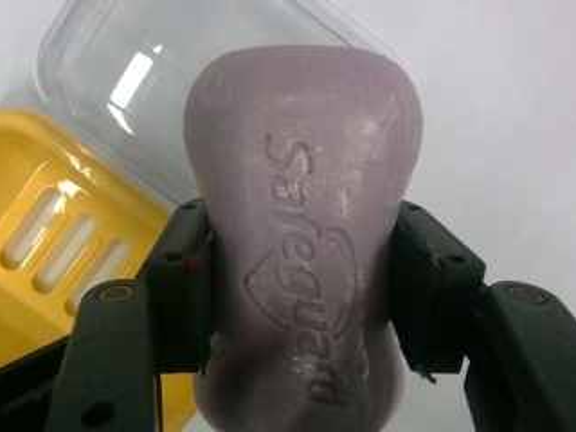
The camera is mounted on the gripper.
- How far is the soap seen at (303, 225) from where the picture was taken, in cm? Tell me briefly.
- The depth of the soap seen at (303, 225) is 7.2 cm.
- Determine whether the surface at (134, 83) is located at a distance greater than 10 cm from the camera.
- Yes.
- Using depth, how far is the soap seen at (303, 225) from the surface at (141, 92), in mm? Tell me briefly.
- distance from the soap seen at (303, 225) to the surface at (141, 92) is roughly 127 mm
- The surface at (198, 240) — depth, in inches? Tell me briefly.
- The estimated depth of the surface at (198, 240) from the camera is 3.1 in.
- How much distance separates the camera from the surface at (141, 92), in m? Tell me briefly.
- Along the camera's viewing axis, the surface at (141, 92) is 0.165 m out.
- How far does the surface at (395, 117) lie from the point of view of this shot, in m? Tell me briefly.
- The range from the camera to the surface at (395, 117) is 0.074 m.
